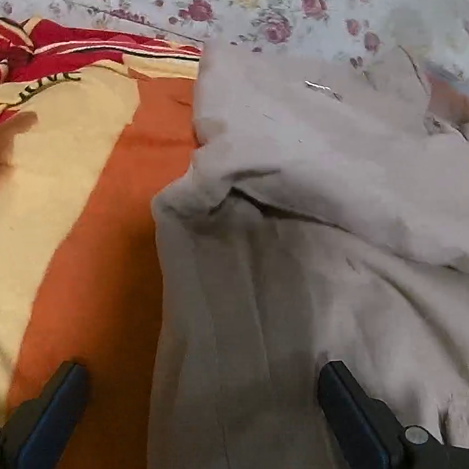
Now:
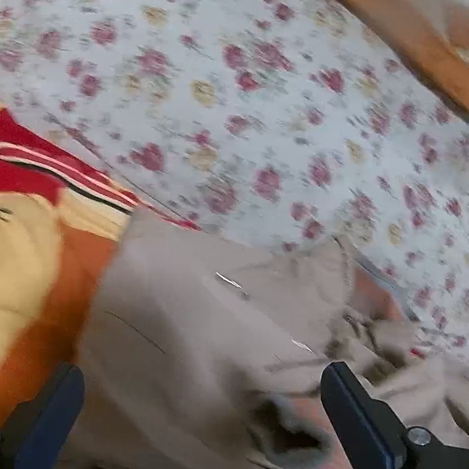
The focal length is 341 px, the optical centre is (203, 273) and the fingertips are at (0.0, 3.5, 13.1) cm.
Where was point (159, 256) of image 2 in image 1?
[245, 71]
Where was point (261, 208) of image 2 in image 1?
[316, 29]
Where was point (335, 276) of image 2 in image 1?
[411, 78]
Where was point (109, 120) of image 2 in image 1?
out of view
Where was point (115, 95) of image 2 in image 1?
out of view
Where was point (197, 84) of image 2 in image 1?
out of view
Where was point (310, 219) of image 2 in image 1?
[367, 33]
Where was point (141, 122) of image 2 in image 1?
out of view
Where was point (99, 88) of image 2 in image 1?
out of view
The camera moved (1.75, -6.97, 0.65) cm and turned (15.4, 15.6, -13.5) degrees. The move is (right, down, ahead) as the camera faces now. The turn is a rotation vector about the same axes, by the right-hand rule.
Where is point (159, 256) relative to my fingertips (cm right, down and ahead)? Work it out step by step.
In image 1: (245, 71)
Lens distortion: too large to triangulate
Depth ≈ 22.6 cm
Right of the camera = (x − centre x) × depth / focal length = (159 − 203) × 22.6 / 341 = -2.9 cm
Down from the camera = (y − centre y) × depth / focal length = (256 − 273) × 22.6 / 341 = -1.1 cm
From the fingertips = (right, down, depth) − fingertips = (-2.9, -1.1, 22.6) − (0.0, 3.5, 13.1) = (-2.9, -4.6, 9.5) cm
Between the fingers? no
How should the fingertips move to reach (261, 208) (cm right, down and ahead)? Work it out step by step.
In image 1: (316, 29)
Lens distortion: too large to triangulate
Depth ≈ 31.8 cm
Right of the camera ≈ 5.5 cm
Down from the camera ≈ -6.2 cm
From the fingertips = (right, down, depth) − fingertips = (5.5, -6.2, 31.8) − (0.0, 3.5, 13.1) = (5.5, -9.7, 18.7) cm
Between the fingers? no
